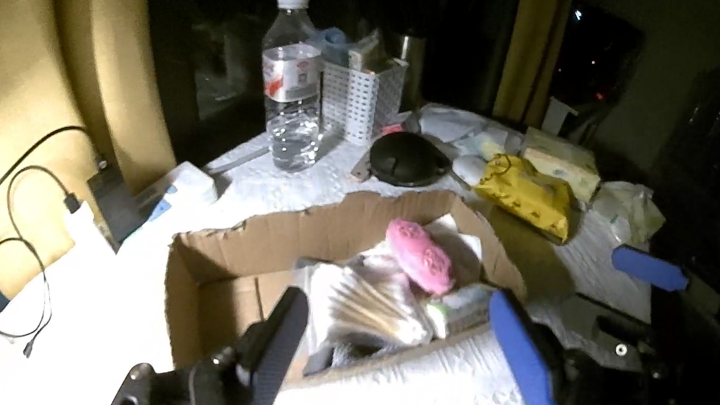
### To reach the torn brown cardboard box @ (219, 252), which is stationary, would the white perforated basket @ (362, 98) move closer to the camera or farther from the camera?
Closer.

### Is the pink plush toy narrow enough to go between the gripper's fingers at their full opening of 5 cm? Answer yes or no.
Yes.

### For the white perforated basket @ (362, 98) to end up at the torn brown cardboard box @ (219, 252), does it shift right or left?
Left.

